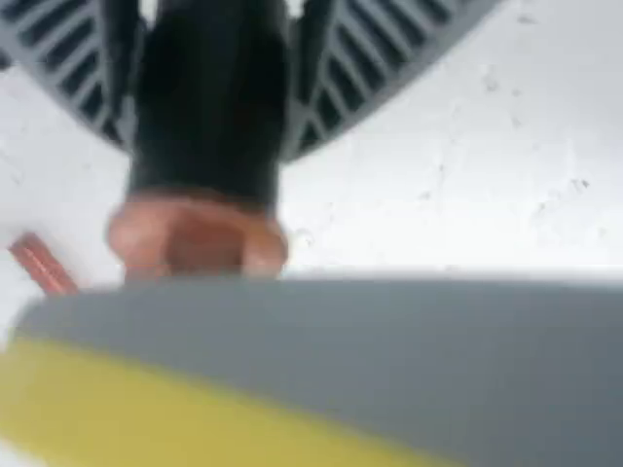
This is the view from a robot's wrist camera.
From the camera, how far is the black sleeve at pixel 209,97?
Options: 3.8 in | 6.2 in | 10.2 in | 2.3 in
3.8 in
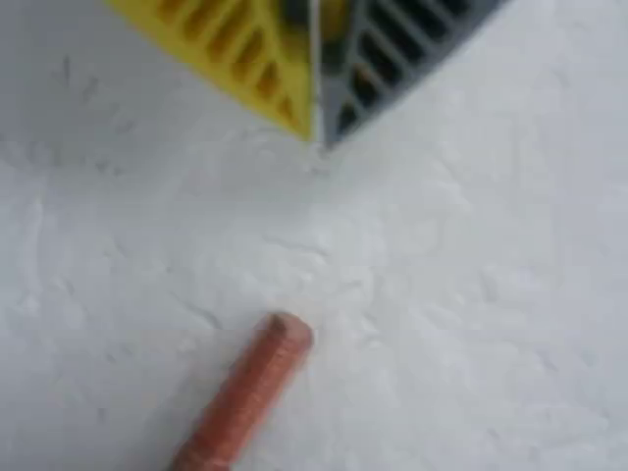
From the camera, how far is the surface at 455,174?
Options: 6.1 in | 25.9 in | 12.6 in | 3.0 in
6.1 in
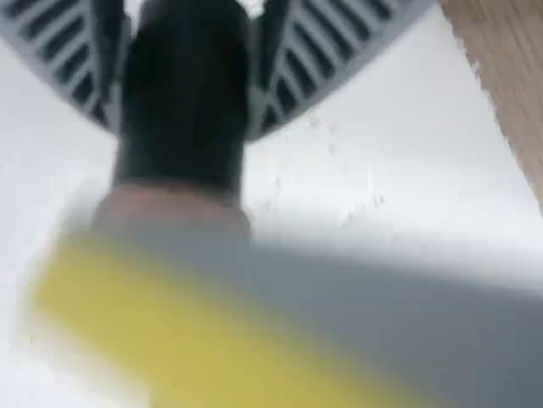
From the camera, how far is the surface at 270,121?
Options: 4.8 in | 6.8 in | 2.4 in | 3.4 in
4.8 in
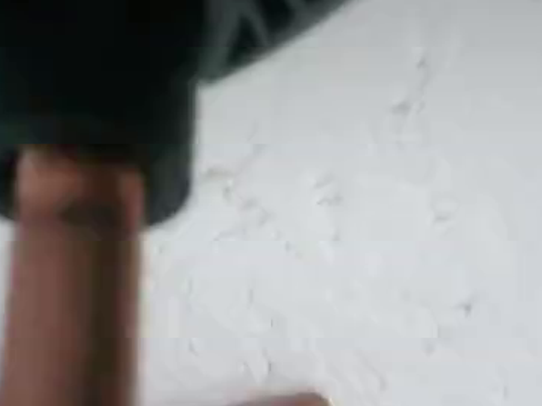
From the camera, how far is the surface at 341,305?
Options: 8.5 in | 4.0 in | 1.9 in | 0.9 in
8.5 in
